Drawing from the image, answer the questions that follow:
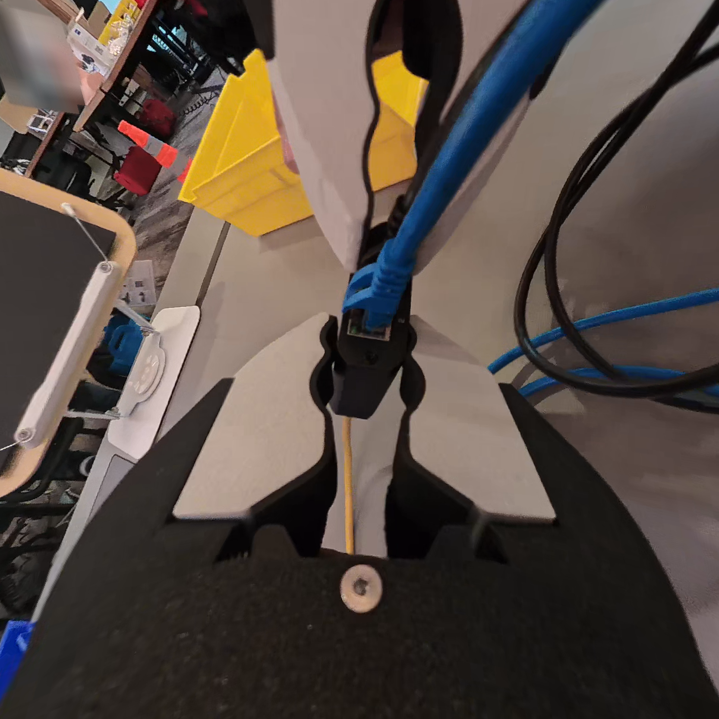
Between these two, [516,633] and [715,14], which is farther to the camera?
[715,14]

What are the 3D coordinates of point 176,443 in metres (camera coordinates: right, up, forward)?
(-0.040, -0.018, 0.077)

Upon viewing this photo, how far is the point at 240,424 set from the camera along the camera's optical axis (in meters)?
0.082

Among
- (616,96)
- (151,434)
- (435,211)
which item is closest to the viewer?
(435,211)

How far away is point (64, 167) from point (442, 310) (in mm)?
4946

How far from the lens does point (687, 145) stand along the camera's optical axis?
195 millimetres

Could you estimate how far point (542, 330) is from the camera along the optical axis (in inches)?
8.43

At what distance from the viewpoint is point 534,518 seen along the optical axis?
62mm

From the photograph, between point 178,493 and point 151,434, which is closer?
point 178,493

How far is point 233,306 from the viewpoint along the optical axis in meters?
0.465

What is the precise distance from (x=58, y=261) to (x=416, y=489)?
49.1cm

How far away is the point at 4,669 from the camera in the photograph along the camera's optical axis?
0.997ft

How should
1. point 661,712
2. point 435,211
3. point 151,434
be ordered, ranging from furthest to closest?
point 151,434 → point 435,211 → point 661,712

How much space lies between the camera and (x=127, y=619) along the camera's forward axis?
5.0 centimetres

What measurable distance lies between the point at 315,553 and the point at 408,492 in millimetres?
230

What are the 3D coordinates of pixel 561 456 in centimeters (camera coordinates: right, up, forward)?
(4.2, -2.0, 7.2)

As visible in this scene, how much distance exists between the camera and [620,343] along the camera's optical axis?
188mm

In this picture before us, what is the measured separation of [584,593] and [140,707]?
0.059 metres

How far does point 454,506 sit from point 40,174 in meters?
4.837

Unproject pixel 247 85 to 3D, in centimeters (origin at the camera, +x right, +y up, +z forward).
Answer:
(-15.2, 37.6, 46.6)

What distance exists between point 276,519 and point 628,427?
0.613 feet

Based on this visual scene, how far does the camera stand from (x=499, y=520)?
62mm
